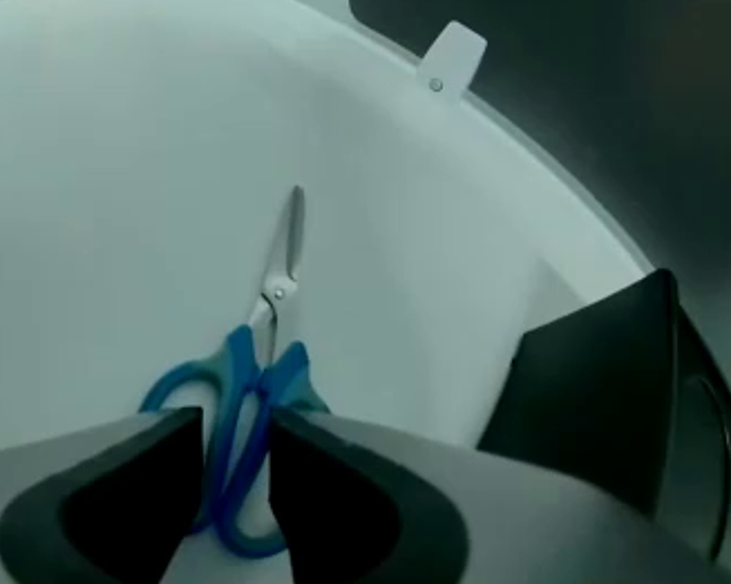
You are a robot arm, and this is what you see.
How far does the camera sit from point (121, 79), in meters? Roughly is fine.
About 0.15 m

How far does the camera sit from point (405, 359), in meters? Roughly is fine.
About 0.15 m

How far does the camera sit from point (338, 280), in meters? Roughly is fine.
About 0.15 m

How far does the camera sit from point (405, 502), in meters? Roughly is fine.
About 0.07 m

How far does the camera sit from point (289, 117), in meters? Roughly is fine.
About 0.18 m

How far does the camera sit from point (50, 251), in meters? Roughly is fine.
About 0.10 m

